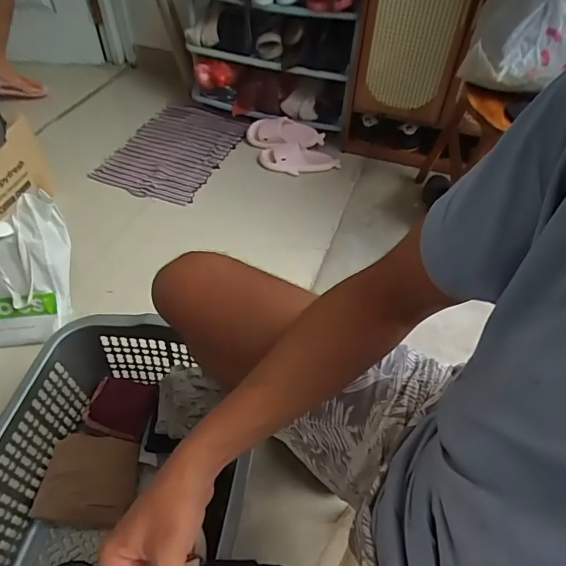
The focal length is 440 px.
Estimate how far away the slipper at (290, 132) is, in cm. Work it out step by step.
Edge pixels: (246, 133), (324, 133)
True size across the line of sight ≈ 27.1 cm
Size in pixels = 324 - 246 = 78 px
Distance = focal length × true size / size in pixels = 440 × 27.1 / 78 = 152.9 cm
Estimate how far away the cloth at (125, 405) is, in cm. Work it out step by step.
Edge pixels: (89, 402), (151, 416)
True size across the line of sight ≈ 13.1 cm
Size in pixels = √((151 - 89)² + (416 - 402)²) = 64 px
Distance = focal length × true size / size in pixels = 440 × 13.1 / 64 = 90.1 cm
